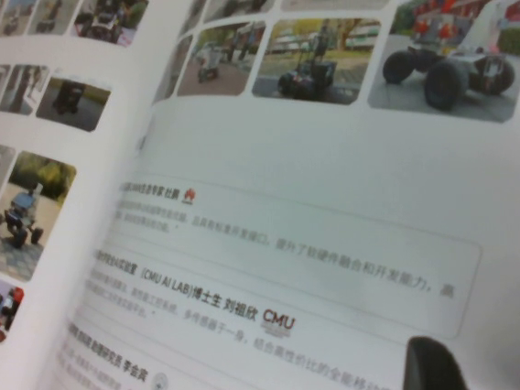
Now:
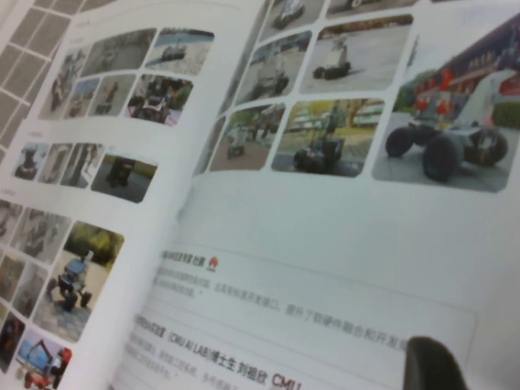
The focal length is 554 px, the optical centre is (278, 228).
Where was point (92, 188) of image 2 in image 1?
[38, 114]
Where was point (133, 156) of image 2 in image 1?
[82, 79]
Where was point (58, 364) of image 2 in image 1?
[9, 305]
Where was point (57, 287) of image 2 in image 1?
[4, 223]
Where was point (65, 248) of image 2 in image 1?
[10, 181]
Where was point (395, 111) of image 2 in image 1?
[392, 33]
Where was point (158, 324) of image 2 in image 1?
[128, 261]
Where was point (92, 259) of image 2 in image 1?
[42, 192]
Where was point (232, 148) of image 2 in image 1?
[204, 71]
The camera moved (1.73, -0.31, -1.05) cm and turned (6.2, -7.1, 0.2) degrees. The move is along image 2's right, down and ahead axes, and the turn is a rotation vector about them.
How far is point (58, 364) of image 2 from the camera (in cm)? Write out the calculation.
In image 1: (9, 305)
Lens distortion: small
Without the rotation = (9, 305) rotated by (-6.2, 7.1, -0.2) degrees = (85, 363)
Shift in x = 85 - 58 = 27 px
Pixels from centre = 85 - 278 = -193 px
Depth = (focal length * move right - pixels from centre * move ahead) / shift = (554 * 1.73 - (-193) * (-1.05)) / 27 = (958.42 - 202.65) / 27 = 755.77 / 27 = 28.0 cm
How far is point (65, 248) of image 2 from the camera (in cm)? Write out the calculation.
In image 1: (10, 181)
Lens distortion: small
Without the rotation = (10, 181) rotated by (-6.2, 7.1, -0.2) degrees = (91, 243)
Shift in x = 91 - 65 = 26 px
Pixels from centre = 91 - 278 = -187 px
Depth = (focal length * move right - pixels from centre * move ahead) / shift = (554 * 1.73 - (-187) * (-1.05)) / 26 = (958.42 - 196.35) / 26 = 762.07 / 26 = 29.3 cm
